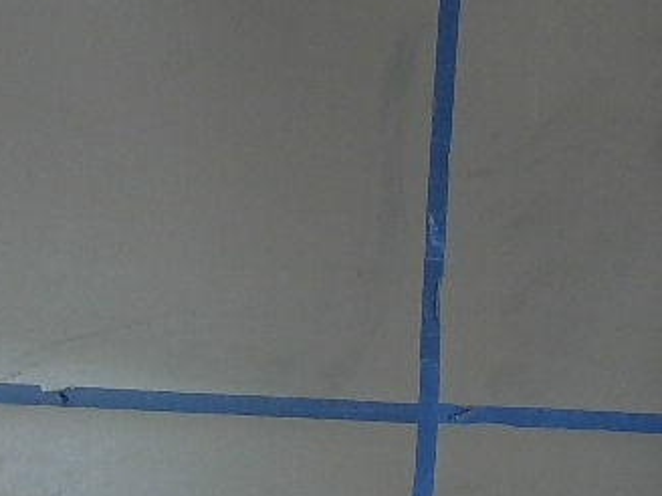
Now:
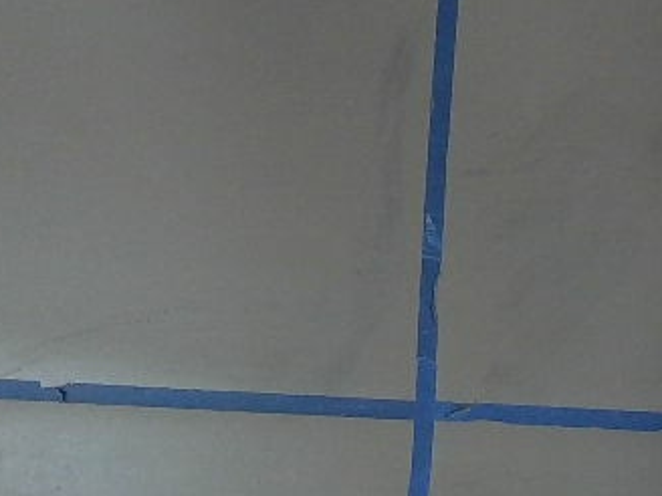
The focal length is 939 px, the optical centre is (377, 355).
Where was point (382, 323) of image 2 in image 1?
[385, 325]
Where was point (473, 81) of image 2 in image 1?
[475, 81]
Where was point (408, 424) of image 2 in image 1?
[411, 427]
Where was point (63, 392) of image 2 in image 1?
[64, 396]
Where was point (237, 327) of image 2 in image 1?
[238, 330]
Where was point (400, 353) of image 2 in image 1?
[403, 356]
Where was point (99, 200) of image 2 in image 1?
[99, 202]
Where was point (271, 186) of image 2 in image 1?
[272, 188]
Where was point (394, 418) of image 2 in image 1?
[397, 421]
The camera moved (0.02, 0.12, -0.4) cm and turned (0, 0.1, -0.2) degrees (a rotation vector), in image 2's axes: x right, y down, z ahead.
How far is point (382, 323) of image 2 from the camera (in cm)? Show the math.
Match in image 1: (385, 325)
Lens distortion: small
Without the rotation = (385, 325) rotated by (0, -0.1, 0.2) degrees = (383, 325)
Shift in y = 325 - 323 = 2 px, too small to triangulate
Estimated depth ≈ 46.9 cm
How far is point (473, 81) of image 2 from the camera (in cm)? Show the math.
Match in image 1: (475, 81)
Lens distortion: small
Without the rotation = (475, 81) rotated by (0, -0.1, 0.2) degrees = (474, 81)
Shift in x = 474 - 473 = 1 px, too small to triangulate
Estimated depth ≈ 46.2 cm
